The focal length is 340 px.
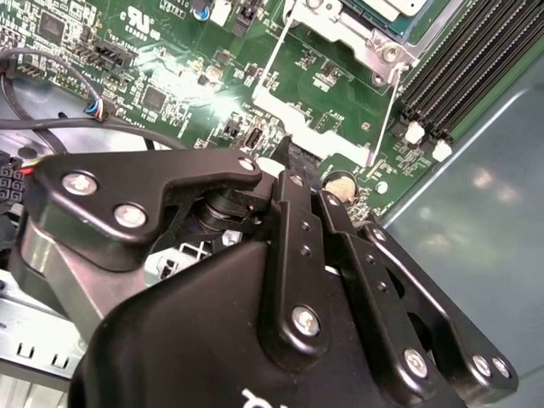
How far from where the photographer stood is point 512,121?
17.1cm

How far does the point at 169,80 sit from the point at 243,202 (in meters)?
0.104

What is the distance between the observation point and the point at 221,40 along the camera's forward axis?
17.1 cm

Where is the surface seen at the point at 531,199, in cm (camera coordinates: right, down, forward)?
(11.2, -0.1, 14.3)

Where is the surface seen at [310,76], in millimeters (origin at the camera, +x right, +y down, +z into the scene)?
(22, -67, 180)

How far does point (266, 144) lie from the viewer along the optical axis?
0.203 meters

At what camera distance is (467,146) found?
19.1 cm

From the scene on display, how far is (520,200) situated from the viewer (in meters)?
0.147

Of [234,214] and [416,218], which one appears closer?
[234,214]

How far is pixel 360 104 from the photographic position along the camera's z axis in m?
0.188

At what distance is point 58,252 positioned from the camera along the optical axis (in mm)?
69

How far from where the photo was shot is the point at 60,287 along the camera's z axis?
7.0cm

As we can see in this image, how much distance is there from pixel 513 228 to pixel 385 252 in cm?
7.1

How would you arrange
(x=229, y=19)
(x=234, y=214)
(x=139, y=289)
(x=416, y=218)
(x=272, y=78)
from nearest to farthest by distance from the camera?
(x=139, y=289) → (x=234, y=214) → (x=229, y=19) → (x=272, y=78) → (x=416, y=218)

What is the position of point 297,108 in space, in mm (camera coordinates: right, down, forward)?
(16, -53, 190)

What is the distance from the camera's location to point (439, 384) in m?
0.074

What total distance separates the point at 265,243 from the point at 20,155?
209mm

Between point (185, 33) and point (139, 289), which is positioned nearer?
point (139, 289)

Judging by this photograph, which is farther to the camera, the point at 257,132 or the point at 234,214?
the point at 257,132

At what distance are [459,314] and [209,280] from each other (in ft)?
0.265

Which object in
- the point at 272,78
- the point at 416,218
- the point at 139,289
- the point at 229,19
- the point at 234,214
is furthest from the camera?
the point at 416,218

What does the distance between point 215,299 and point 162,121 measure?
0.502 ft

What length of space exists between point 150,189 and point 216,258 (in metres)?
0.023
